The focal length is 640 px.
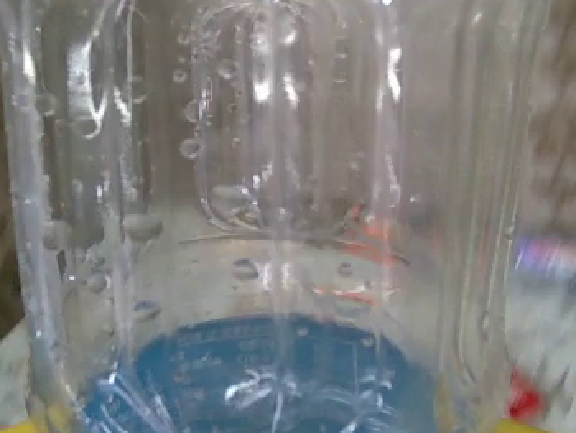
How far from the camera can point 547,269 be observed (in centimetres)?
65.1

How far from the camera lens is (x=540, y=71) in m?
0.60

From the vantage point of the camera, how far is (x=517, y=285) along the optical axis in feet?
2.27

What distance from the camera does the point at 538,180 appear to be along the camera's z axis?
2.174 ft

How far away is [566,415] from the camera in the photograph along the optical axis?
0.56 m
